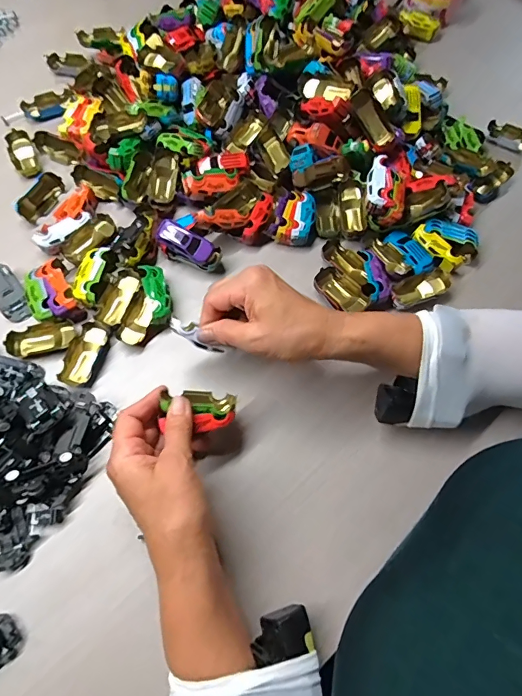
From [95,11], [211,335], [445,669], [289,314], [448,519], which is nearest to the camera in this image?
[445,669]

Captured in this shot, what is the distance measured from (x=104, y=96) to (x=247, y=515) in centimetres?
53.0

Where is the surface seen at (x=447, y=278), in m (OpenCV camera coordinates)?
(0.200, -0.074, 0.443)

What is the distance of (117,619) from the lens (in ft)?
1.149

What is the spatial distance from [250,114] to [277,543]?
0.490 meters

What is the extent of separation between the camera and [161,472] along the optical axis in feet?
1.015

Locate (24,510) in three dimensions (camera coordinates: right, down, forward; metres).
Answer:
(-0.200, 0.138, 0.376)

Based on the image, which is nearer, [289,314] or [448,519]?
[448,519]

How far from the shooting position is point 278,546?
0.369 meters

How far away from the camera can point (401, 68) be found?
529 mm

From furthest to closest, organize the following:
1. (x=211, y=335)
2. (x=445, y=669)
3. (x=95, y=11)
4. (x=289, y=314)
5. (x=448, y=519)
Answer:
(x=95, y=11), (x=211, y=335), (x=289, y=314), (x=448, y=519), (x=445, y=669)

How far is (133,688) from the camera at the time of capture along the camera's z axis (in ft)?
1.098

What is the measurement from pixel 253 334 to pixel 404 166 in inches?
12.54

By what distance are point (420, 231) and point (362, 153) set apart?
0.356 ft

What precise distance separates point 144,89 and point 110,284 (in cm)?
26.1

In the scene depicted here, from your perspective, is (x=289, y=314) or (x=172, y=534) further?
(x=289, y=314)

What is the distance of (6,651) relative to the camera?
0.339 m

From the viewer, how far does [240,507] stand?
38.5 centimetres

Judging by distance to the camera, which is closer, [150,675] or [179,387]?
[150,675]

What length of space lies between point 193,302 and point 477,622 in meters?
0.355

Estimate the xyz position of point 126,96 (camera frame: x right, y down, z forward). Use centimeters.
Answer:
(-17.1, -32.1, 53.4)

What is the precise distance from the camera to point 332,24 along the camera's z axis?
535mm

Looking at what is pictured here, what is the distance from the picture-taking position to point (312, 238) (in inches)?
19.02
